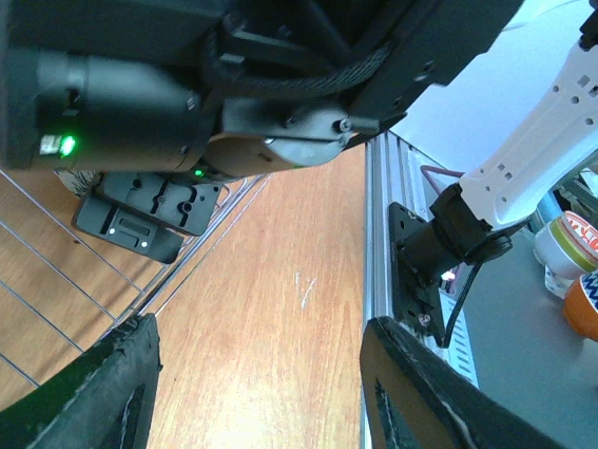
> the depth at the dish rack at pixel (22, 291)?
28.5 cm
> Should the TCP slide left or right to align with the dish rack?
left
